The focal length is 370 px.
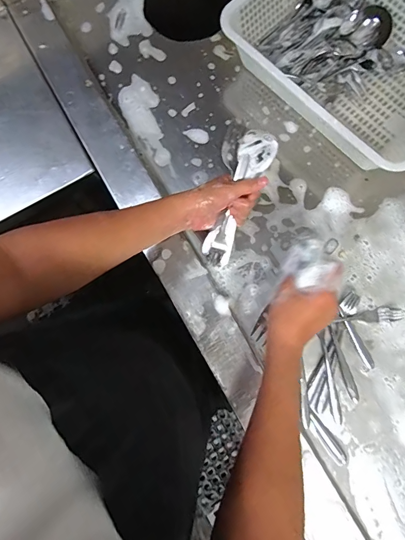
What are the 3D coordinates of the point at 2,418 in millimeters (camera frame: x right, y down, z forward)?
(-126, 92, 252)

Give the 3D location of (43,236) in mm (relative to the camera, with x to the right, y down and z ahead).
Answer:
(-178, -40, 416)

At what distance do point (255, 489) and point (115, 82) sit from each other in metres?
0.673

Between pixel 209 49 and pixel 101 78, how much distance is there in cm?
21.5

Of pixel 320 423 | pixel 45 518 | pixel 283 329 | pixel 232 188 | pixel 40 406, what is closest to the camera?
pixel 45 518

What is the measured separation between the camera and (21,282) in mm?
388

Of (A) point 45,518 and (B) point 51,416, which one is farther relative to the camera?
(B) point 51,416

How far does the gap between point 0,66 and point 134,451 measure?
727mm

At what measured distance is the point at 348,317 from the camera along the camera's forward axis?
596 mm

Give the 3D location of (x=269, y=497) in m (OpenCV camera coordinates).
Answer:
(0.065, 0.211, 0.378)

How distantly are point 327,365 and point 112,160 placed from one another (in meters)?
0.488

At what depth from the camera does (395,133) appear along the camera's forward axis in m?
0.630

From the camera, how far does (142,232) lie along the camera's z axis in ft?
1.617

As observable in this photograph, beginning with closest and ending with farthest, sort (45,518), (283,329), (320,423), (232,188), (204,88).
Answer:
(45,518), (283,329), (232,188), (320,423), (204,88)

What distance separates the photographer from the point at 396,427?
0.583m

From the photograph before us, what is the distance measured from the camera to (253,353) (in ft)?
1.892

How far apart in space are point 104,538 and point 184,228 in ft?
1.202

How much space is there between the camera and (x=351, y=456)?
0.584m

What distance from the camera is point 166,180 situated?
2.116ft

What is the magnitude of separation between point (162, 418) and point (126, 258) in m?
0.213

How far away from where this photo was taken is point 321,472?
55.4 centimetres

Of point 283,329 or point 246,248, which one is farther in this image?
point 246,248

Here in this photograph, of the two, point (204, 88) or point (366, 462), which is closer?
point (366, 462)
